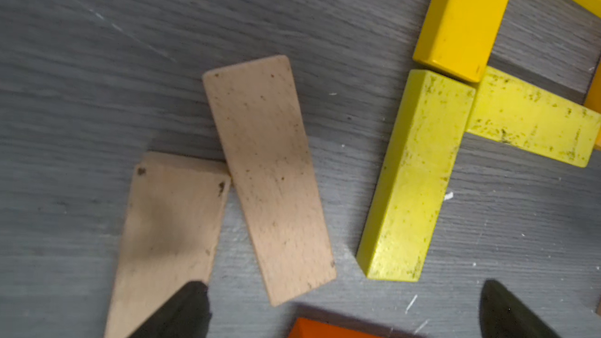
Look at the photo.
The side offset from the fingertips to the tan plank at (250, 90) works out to 0.028 m to the left.
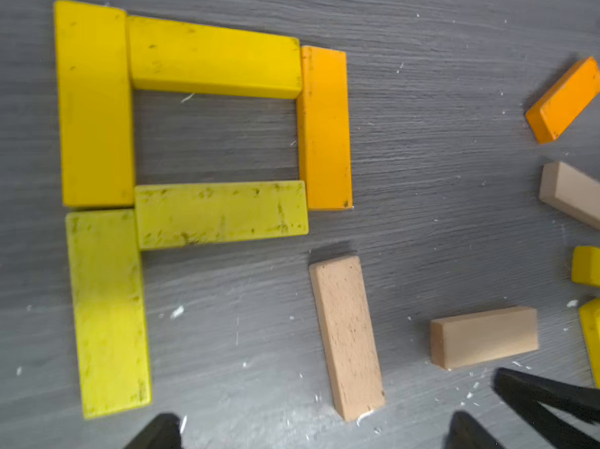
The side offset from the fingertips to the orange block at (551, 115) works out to 0.200 m to the right.
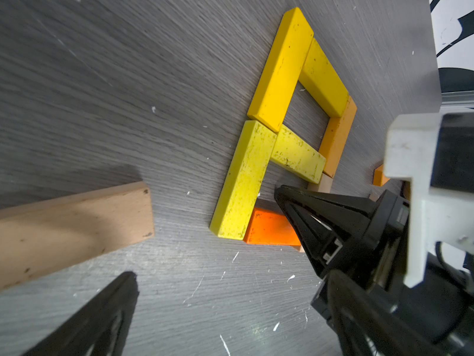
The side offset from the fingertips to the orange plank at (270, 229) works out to 0.041 m to the right.
